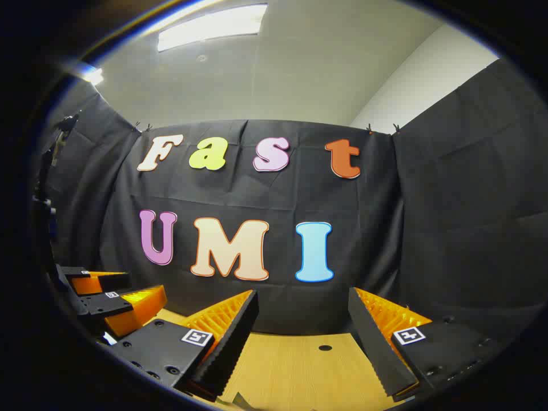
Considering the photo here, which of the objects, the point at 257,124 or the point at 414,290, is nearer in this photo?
the point at 414,290

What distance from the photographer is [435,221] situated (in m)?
0.580

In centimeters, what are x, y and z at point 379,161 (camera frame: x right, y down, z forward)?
(61.0, -30.1, 92.0)

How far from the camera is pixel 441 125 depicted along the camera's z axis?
1.736 ft

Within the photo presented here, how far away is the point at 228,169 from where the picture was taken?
959 millimetres

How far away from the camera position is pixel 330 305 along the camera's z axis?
0.698m

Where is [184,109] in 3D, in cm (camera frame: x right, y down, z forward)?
(-151.8, -171.1, 230.5)

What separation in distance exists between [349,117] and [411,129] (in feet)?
5.911

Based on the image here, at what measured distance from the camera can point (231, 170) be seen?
37.58 inches

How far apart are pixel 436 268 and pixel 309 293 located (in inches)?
23.48

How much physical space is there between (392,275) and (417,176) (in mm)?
618

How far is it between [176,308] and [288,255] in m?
0.698

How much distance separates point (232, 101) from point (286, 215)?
2.292 m

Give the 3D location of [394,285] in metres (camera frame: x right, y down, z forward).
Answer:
(0.608, 0.478, 0.719)

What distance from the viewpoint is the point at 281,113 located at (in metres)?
2.409

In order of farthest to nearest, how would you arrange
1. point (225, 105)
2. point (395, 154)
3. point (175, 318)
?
point (225, 105) > point (395, 154) > point (175, 318)

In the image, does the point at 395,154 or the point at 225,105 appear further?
the point at 225,105

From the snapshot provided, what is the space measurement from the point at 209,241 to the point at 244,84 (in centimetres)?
219.7

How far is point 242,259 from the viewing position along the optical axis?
0.789m

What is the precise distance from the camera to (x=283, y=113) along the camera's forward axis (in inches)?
95.37

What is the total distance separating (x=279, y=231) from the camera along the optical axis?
2.750 feet

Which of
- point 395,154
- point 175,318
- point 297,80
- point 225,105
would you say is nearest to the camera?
point 175,318
